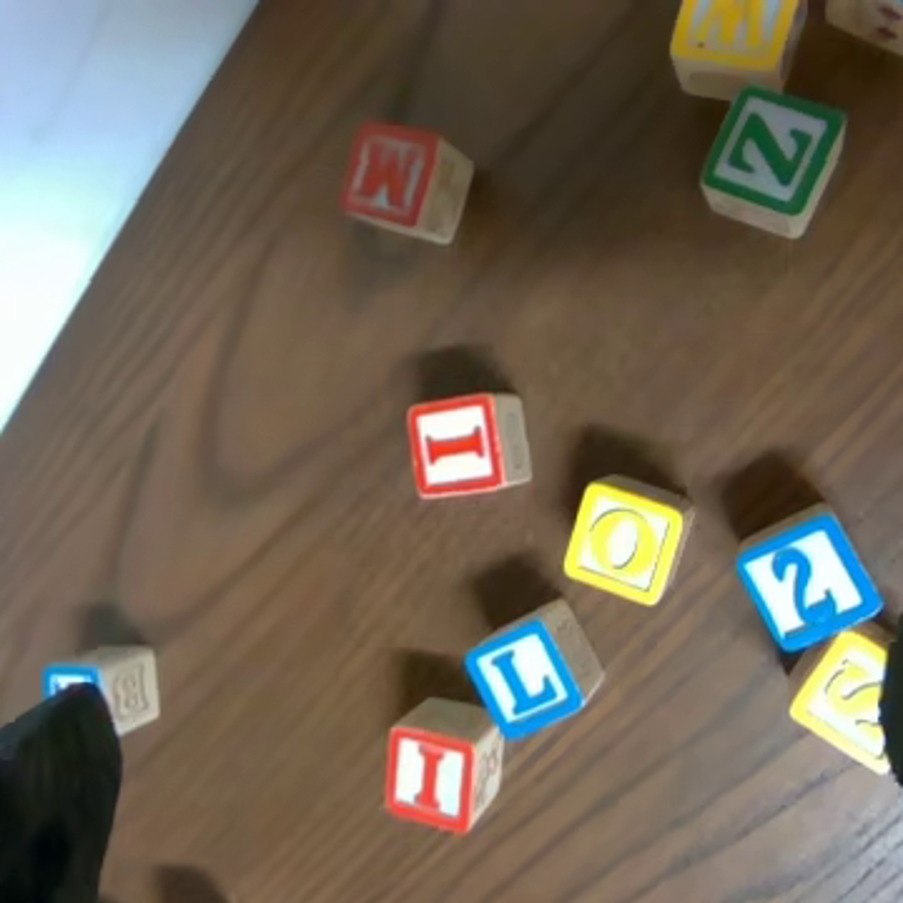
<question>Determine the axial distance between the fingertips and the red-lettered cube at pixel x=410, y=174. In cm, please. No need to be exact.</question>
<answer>Around 20 centimetres.</answer>
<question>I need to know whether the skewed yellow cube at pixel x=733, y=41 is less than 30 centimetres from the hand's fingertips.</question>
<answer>Yep.</answer>
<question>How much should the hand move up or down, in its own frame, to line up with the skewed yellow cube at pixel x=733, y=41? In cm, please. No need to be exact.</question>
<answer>Up: 8 centimetres.</answer>
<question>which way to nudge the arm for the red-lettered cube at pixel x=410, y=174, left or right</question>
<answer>Left.</answer>
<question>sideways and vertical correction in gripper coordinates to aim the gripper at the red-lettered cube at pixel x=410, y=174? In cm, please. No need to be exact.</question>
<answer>Left: 3 centimetres; up: 4 centimetres.</answer>
